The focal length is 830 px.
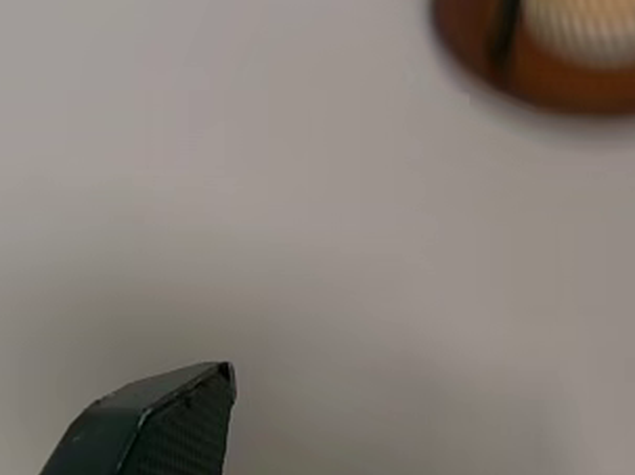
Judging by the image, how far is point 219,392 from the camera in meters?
0.10

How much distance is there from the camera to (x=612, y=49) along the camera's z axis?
26.7 centimetres

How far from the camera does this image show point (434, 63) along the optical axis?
288 mm

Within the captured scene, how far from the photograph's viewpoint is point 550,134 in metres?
0.27

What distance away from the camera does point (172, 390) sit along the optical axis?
86 millimetres

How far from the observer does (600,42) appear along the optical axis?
0.27m

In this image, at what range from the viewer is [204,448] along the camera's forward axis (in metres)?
0.09

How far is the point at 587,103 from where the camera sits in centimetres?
26.4
